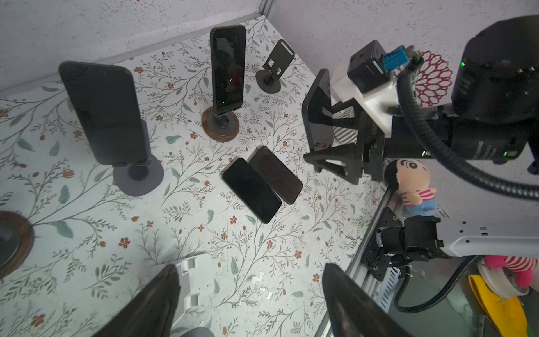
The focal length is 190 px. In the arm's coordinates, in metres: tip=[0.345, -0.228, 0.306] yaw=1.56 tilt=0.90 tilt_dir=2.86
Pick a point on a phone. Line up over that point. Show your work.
Phone: at (244, 180)
Where the gripper would land: (200, 256)
Offset right in the picture ≈ 0.082 m
Offset up in the picture ≈ 0.148 m
Picture right, in the arm's axes = (cos(yaw), sin(yaw)) = (cos(1.56), sin(1.56)) = (0.011, 1.000)
Picture up, in the arm's axes = (-sin(yaw), cos(yaw)) = (-1.000, 0.011)
Move = offset right · picture right + offset up · picture up = 0.082 · (0.011, 1.000) + 0.148 · (-1.000, 0.011) = (-0.147, 0.084) m
New position = tip + move = (0.345, -0.228) + (-0.147, 0.084) = (0.198, -0.144) m
Length of the move = √((-0.147)² + 0.084²) = 0.169 m
Lined up before moving (within 0.02 m)? 0.169 ≥ 0.02, so no
